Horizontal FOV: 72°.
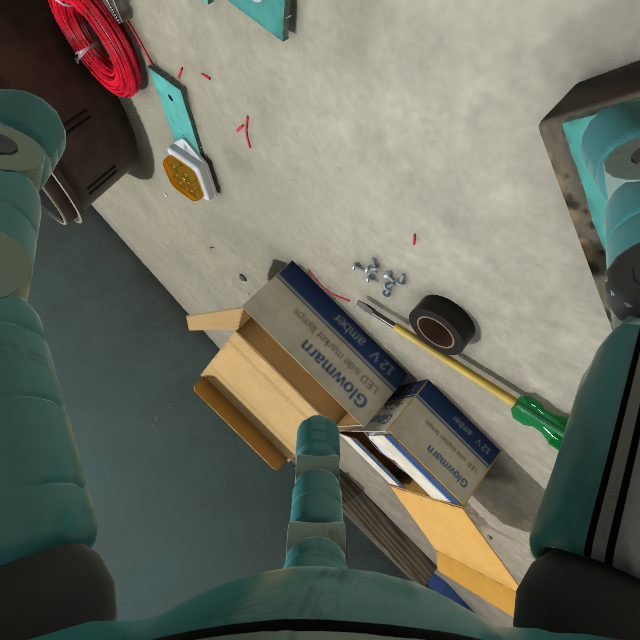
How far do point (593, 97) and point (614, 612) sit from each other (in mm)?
176

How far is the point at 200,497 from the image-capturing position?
56.59 inches

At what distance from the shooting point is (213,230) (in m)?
0.645

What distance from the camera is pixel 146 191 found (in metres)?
0.744

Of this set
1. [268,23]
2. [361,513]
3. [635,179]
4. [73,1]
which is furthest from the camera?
[361,513]

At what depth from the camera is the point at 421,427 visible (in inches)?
18.72

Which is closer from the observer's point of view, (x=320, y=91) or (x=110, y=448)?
(x=320, y=91)

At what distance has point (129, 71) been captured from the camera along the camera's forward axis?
430 mm

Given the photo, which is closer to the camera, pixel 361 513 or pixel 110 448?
pixel 110 448

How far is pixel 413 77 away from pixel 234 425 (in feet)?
1.787

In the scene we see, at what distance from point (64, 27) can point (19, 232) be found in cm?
51.3

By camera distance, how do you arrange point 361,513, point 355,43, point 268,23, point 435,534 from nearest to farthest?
point 355,43 → point 268,23 → point 435,534 → point 361,513

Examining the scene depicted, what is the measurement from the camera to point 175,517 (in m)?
1.400

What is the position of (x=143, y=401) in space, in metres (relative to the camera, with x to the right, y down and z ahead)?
(-0.531, 0.245, 1.317)

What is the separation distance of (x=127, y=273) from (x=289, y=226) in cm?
95.5

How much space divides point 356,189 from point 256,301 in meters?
0.203

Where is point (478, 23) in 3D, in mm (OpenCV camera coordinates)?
(71, -133, 196)

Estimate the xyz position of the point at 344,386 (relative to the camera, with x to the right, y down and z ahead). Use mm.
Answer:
(28, 76, 498)

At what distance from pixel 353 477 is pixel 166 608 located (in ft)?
2.432

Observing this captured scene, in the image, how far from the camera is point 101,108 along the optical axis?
527 millimetres

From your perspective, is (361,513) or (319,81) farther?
(361,513)

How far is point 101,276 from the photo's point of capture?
1.229 metres

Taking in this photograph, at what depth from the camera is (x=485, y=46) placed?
0.659 feet
